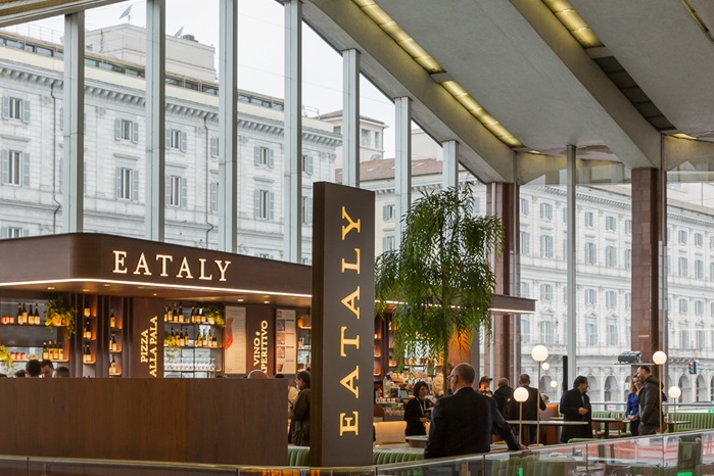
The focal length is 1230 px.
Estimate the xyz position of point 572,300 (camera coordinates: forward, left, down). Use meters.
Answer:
(24.57, -4.31, 1.26)

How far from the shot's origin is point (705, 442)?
32.7 feet

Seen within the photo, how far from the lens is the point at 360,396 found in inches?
279

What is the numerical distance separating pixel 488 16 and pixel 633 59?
2.61m

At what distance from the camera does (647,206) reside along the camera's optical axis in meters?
23.9

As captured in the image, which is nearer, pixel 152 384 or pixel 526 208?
pixel 152 384

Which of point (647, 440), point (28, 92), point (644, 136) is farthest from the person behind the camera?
point (644, 136)

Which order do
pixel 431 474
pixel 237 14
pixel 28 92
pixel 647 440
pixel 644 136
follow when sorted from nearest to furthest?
pixel 431 474 → pixel 647 440 → pixel 28 92 → pixel 237 14 → pixel 644 136

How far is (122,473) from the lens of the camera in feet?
21.2

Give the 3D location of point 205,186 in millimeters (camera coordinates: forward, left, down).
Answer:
(18402, 2258, -773)

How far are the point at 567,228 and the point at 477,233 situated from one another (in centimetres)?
846

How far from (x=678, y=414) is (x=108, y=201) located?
9274mm

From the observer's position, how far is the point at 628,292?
24156mm

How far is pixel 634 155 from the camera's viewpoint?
77.6 feet

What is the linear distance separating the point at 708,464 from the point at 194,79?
421 inches

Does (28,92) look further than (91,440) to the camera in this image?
Yes

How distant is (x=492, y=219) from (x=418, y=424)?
5411 millimetres

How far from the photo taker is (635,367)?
22.8 metres

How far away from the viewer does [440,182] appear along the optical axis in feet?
80.3

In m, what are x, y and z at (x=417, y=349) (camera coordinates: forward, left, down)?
(18.92, -0.93, 1.72)

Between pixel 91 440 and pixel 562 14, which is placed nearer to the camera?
pixel 91 440

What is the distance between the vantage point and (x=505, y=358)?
982 inches

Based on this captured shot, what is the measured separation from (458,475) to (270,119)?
13689mm
